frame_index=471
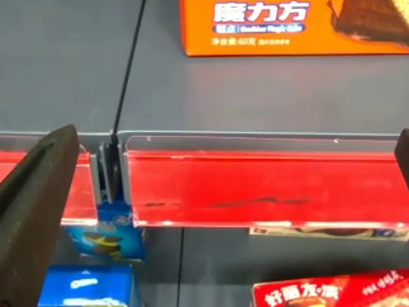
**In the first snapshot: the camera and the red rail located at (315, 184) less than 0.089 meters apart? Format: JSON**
{"estimate": false}

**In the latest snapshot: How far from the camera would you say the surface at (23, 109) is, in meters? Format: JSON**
{"estimate_m": 0.217}

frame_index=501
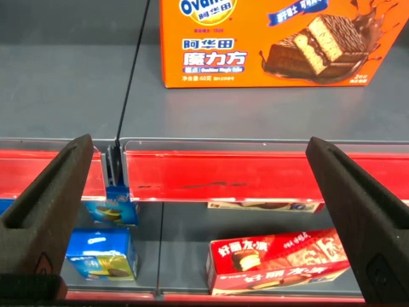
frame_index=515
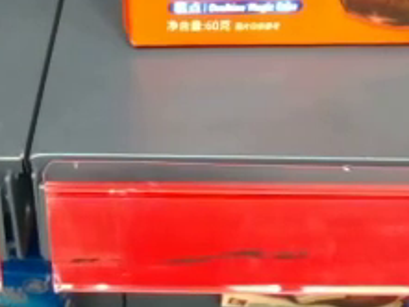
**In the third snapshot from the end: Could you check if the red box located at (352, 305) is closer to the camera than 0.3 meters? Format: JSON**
{"estimate": false}

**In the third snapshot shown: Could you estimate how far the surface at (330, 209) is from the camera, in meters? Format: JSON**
{"estimate_m": 0.202}

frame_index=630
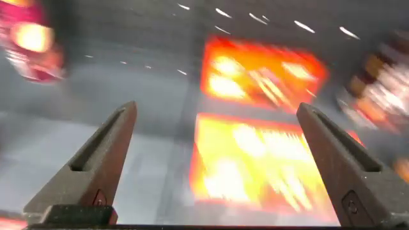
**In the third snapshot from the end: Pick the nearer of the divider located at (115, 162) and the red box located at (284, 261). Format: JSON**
{"estimate": "divider"}

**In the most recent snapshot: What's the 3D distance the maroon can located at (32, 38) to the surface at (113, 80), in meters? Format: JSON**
{"estimate_m": 0.134}

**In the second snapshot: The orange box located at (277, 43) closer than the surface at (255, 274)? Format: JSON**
{"estimate": true}

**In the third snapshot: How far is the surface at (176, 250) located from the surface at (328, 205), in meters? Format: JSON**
{"estimate_m": 0.053}

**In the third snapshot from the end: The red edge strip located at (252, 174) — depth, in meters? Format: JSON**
{"estimate_m": 0.209}

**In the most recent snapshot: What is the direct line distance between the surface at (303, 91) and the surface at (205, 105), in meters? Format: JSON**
{"estimate_m": 0.180}

